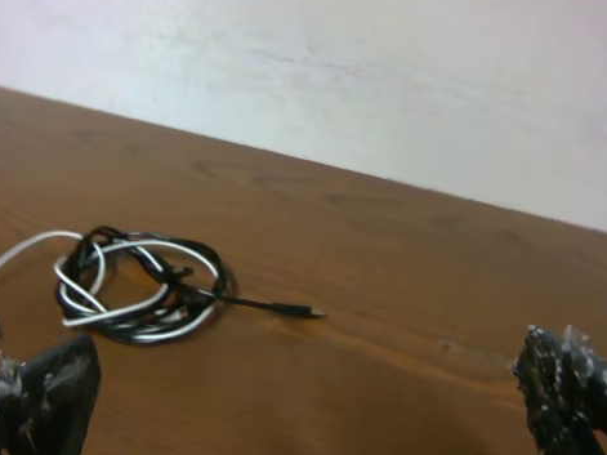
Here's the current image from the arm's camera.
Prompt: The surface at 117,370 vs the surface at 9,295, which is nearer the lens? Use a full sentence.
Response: Between the surface at 9,295 and the surface at 117,370, the nearer to the camera turns out to be the surface at 117,370.

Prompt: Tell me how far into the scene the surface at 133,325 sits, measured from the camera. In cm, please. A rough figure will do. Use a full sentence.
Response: From the viewpoint of this photo, the surface at 133,325 is 30 centimeters away.

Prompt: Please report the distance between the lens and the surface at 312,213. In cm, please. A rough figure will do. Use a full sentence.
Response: The distance between the camera and the surface at 312,213 comes out to 50 centimeters.

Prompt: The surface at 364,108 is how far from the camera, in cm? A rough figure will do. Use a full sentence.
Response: From the lens, the surface at 364,108 is about 55 centimeters away.

